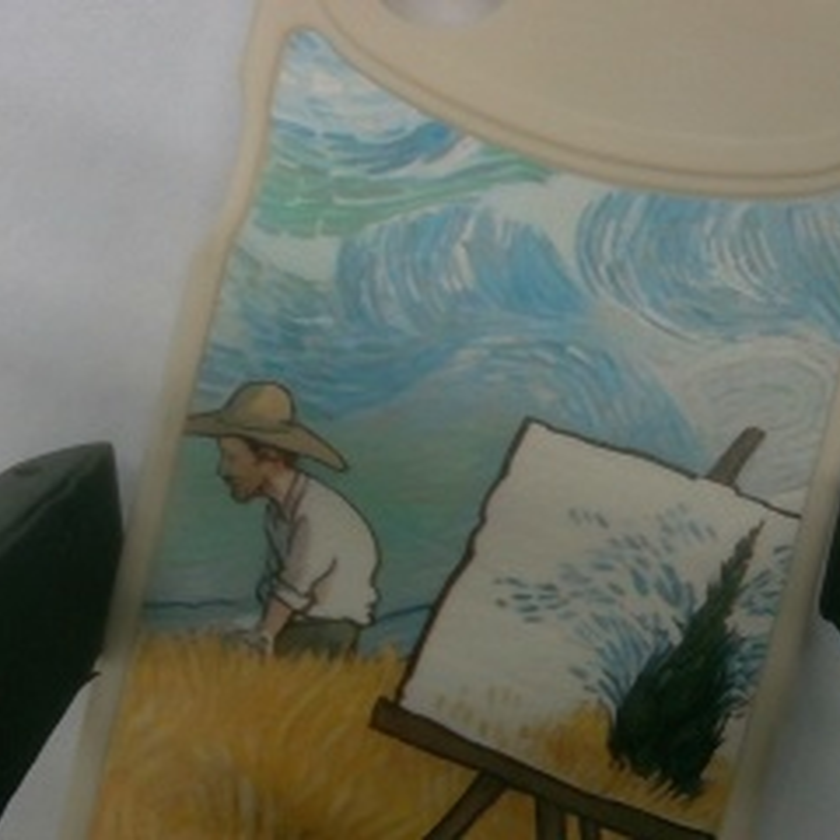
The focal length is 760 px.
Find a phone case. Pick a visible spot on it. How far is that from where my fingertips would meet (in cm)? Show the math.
Where the fingertips would meet: at (461, 464), depth: about 11.2 cm
Phone case: at (519, 376), depth: about 8.3 cm
Forward = object depth - fingertip depth = 8.3 - 11.2 = -2.9 cm
Right of the fingertips: about 0.4 cm
Down from the fingertips: about -1.1 cm
Straight-line distance = sqrt(forward^2 + right^2 + down^2) = sqrt((-2.9)^2 + 0.4^2 + (-1.1)^2) = 3.1 cm
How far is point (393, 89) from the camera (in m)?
0.084
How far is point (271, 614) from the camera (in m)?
0.082
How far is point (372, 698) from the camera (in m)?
0.082
